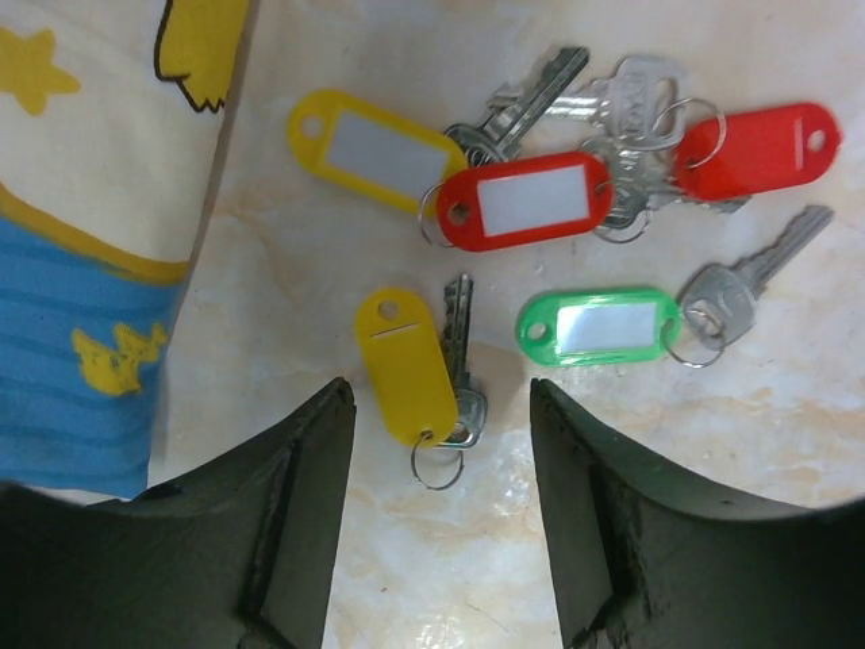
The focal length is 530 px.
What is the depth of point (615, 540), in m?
0.076
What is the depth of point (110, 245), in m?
0.115
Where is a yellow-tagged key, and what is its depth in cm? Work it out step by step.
Position in the image: (395, 327)
Endpoints: (384, 290), (428, 444)
Apparent size = √((428 − 384)² + (444 − 290)²) = 160 px
Real size ≈ 4.8 cm
Distance = focal length × real size ÷ apparent size = 530 × 4.8 ÷ 160 = 15.9 cm
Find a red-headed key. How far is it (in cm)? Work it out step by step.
Position in the image: (779, 148)
Endpoints: (750, 113), (764, 191)
Apparent size = √((764 − 750)² + (191 − 113)²) = 79 px
Real size ≈ 2.2 cm
Distance = focal length × real size ÷ apparent size = 530 × 2.2 ÷ 79 = 14.8 cm
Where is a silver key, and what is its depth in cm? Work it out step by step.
Position in the image: (719, 300)
Endpoints: (694, 331), (819, 205)
Apparent size = √((819 − 694)² + (331 − 205)²) = 177 px
Real size ≈ 5.1 cm
Distance = focal length × real size ÷ apparent size = 530 × 5.1 ÷ 177 = 15.3 cm
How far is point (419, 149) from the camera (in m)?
0.138
